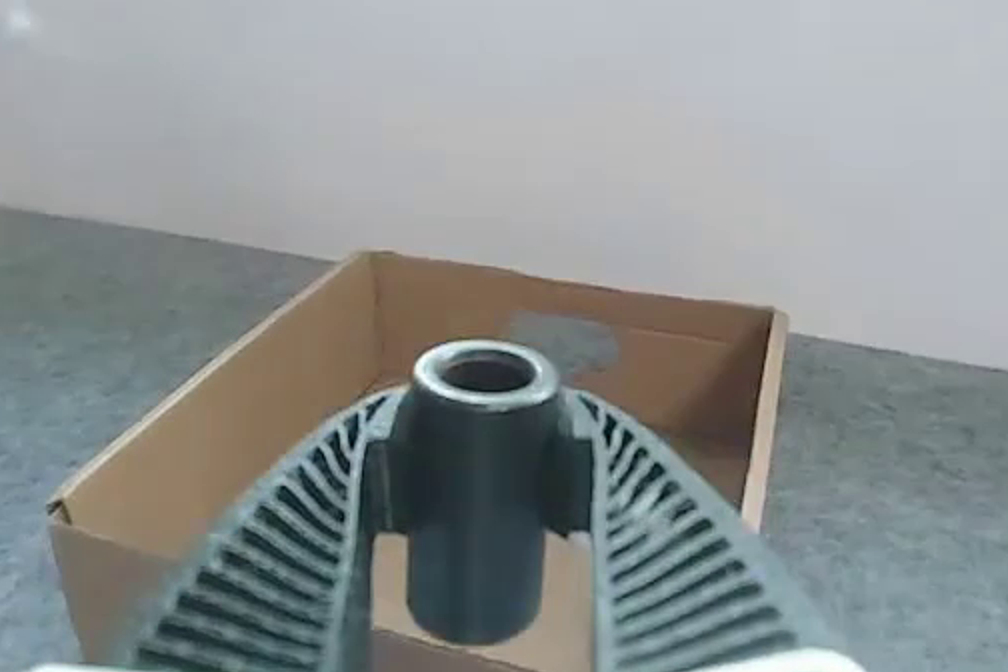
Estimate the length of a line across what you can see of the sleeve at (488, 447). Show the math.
Real size ≈ 4.1 cm
Edges: (483, 645), (491, 341)
Apparent size = √((491 − 483)² + (645 − 341)²) = 304 px
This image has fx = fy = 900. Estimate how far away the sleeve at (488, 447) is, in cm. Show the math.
Depth = focal length × real size / apparent size = 900 × 4.1 / 304 = 12.1 cm
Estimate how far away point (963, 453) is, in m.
0.396
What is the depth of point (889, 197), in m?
0.438
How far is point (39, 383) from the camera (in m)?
0.411
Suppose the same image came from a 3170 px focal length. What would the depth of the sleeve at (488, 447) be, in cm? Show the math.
Depth = focal length × real size / apparent size = 3170 × 4.1 / 304 = 42.8 cm
